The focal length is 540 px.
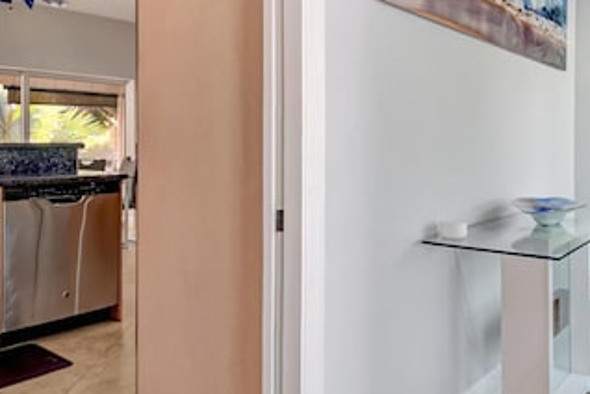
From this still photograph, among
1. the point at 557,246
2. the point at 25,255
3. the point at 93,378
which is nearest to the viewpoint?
the point at 557,246

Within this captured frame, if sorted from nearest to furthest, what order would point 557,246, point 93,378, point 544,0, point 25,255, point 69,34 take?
point 557,246 < point 544,0 < point 93,378 < point 25,255 < point 69,34

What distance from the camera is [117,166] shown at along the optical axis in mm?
7686

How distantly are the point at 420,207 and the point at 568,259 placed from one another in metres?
0.86

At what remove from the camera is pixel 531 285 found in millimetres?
1791

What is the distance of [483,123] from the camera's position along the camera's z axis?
2093 millimetres

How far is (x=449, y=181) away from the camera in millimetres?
1919

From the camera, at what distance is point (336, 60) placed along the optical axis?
147cm

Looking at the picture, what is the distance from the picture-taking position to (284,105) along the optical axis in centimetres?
142

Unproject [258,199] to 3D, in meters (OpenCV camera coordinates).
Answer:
(-0.09, 0.00, 1.63)

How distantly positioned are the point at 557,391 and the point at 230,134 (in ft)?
5.03

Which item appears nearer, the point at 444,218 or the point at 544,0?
the point at 444,218

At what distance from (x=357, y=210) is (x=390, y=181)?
0.59 ft

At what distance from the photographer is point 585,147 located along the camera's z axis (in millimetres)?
3719

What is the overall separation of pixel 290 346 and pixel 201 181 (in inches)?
25.5

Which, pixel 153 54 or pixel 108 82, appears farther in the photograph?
pixel 108 82

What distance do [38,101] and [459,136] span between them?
5.96m

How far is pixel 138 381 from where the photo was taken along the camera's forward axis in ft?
7.15

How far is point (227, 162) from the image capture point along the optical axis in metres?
1.73

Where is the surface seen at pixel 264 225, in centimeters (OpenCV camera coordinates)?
(-7, 7, 151)

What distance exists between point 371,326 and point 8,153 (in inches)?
123

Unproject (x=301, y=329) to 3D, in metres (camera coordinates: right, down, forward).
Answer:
(0.03, 0.33, 1.42)

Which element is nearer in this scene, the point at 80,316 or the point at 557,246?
the point at 557,246
